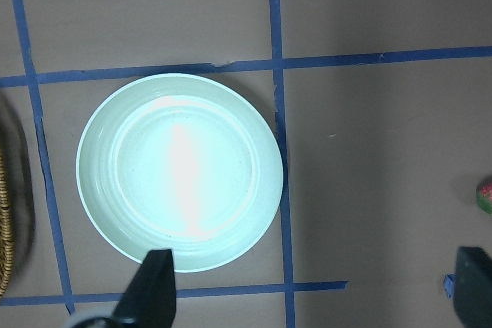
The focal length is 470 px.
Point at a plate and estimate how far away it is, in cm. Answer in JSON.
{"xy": [179, 169], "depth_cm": 46.6}
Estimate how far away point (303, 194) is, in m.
0.479
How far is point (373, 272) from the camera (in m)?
0.499
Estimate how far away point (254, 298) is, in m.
0.505
